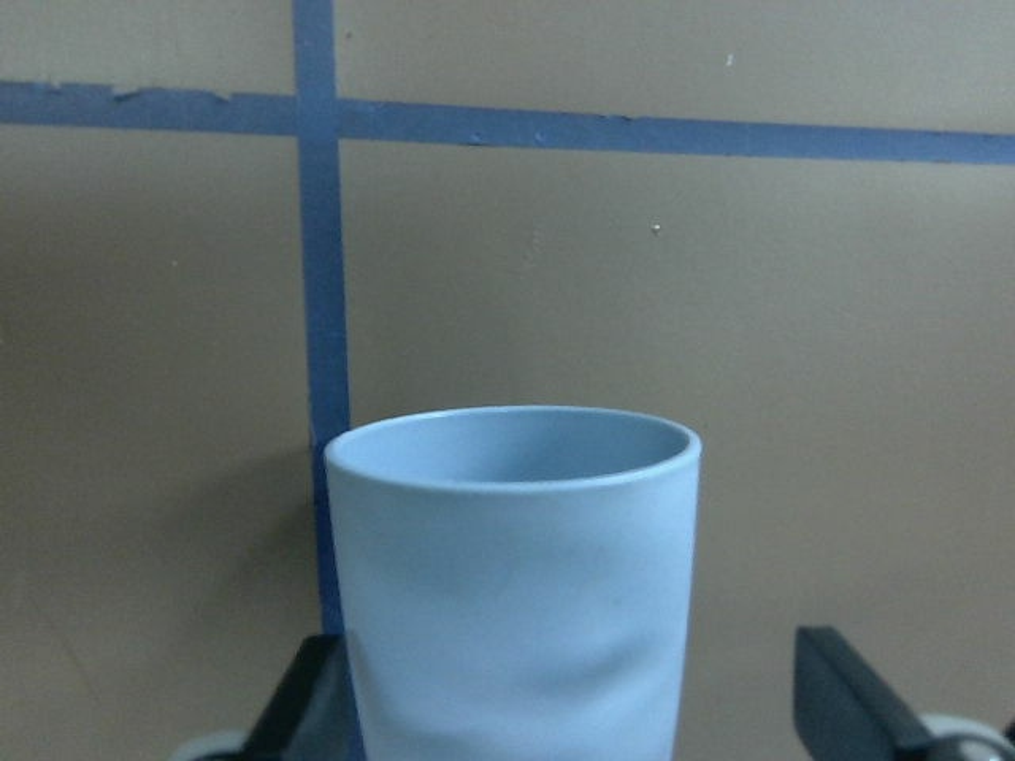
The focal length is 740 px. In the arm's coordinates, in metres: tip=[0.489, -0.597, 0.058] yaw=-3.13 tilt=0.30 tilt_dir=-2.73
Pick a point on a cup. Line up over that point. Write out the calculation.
Cup: at (516, 539)
Spot straight below the gripper: (565, 648)
Gap right in the image ≈ -0.020 m
Gap up in the image ≈ 0.031 m
Image right, in the arm's axes = (cos(yaw), sin(yaw)) = (cos(-3.13), sin(-3.13)) = (-1.000, -0.012)
Image up, in the arm's axes = (-sin(yaw), cos(yaw)) = (0.012, -1.000)
Move = gap right · image right + gap up · image up = -0.020 · (-1.000, -0.012) + 0.031 · (0.012, -1.000) = (0.020, -0.031) m
New position = tip + move = (0.489, -0.597) + (0.020, -0.031) = (0.509, -0.628) m
Length of the move = √(0.020² + (-0.031)²) = 0.037 m
Already lined up (within 0.02 m)? 0.037 ≥ 0.02, so no
